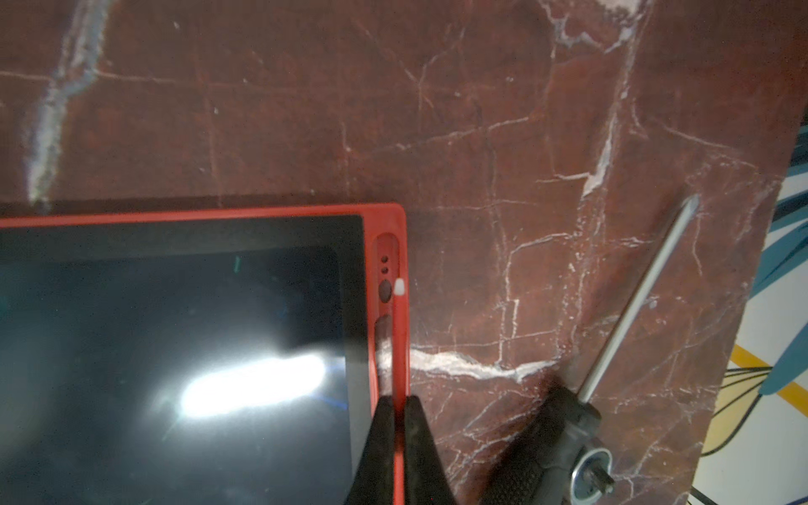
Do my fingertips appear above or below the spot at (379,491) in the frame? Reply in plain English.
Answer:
The fingertips appear above the spot at (379,491) in the frame.
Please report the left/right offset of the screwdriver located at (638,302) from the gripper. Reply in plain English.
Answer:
4.3 inches right, approximately.
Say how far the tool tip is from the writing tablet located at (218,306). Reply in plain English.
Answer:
Approximately 2.7 inches.
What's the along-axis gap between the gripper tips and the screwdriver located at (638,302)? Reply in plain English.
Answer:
1.7 inches.
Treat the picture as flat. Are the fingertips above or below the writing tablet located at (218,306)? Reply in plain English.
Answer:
In the picture, the fingertips are below the writing tablet located at (218,306).
